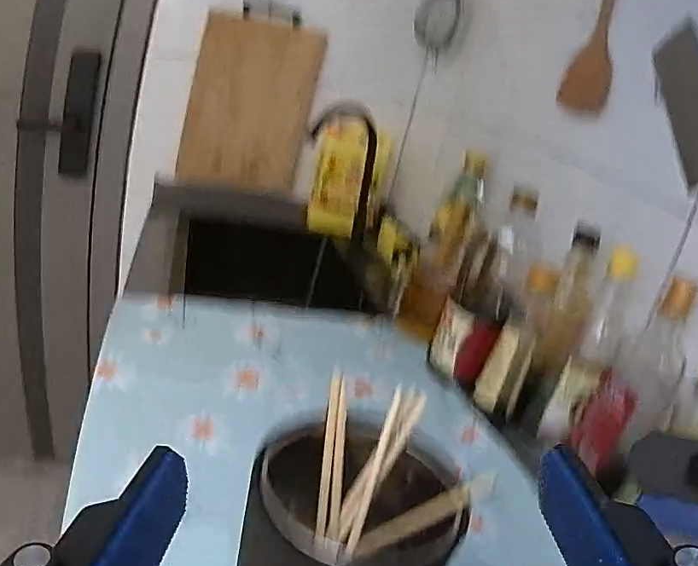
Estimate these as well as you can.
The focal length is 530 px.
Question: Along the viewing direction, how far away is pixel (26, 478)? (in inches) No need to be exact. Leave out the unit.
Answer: 51

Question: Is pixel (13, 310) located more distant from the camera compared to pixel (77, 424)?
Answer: no

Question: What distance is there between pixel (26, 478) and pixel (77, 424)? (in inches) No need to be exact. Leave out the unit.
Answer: 11

